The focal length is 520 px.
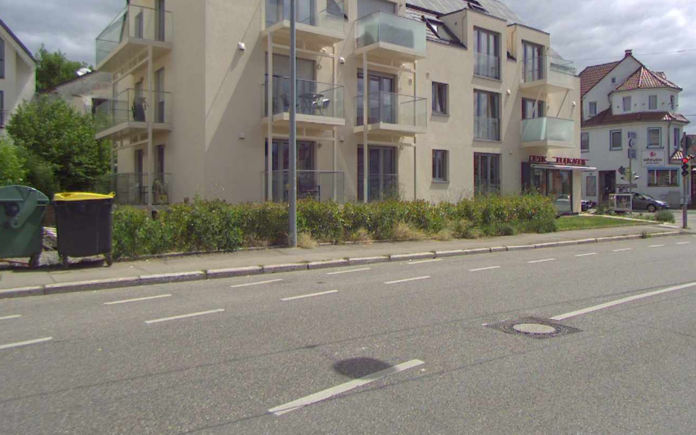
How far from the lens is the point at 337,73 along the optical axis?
18.8 m

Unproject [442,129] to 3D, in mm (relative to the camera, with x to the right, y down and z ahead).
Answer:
(4071, -3649, 22317)

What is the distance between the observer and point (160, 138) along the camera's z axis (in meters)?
19.1

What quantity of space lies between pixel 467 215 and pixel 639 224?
9.06 metres

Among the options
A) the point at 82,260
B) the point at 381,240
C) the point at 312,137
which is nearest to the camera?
the point at 82,260

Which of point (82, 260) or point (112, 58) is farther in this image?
point (112, 58)

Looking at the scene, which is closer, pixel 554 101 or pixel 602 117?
pixel 554 101

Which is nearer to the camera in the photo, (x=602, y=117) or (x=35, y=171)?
(x=35, y=171)

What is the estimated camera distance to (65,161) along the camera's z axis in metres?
26.1

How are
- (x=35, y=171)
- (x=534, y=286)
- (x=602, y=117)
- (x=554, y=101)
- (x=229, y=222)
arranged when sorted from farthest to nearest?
(x=602, y=117) → (x=554, y=101) → (x=35, y=171) → (x=229, y=222) → (x=534, y=286)

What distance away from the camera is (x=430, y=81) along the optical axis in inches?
868

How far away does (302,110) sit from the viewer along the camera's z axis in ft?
63.2

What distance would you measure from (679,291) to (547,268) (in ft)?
8.94

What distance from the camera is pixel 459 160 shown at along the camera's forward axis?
22970mm

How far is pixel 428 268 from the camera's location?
10010mm

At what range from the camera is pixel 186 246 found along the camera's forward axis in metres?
11.3

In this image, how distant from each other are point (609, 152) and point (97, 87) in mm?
42380

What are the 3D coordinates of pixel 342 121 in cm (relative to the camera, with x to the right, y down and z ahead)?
(-21, -338, 1908)

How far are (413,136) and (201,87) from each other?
8.27m

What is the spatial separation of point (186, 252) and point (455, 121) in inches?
594

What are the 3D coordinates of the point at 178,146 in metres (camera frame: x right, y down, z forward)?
(-5.68, -2.31, 17.54)

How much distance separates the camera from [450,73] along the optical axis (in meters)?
22.4

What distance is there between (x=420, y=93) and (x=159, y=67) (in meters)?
10.3
